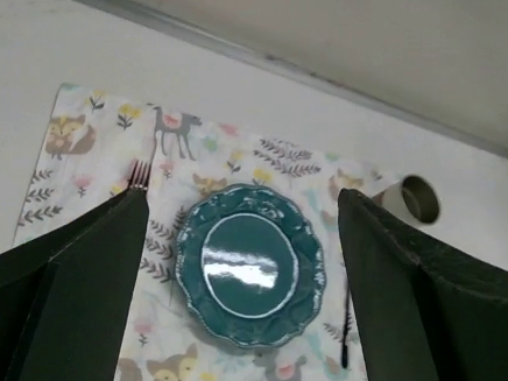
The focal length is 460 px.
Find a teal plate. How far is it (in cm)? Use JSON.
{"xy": [249, 262], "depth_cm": 57.9}
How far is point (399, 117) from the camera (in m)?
0.84
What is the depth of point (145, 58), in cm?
64.4
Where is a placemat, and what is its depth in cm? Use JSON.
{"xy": [99, 132], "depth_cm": 56.7}
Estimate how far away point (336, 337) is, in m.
0.59
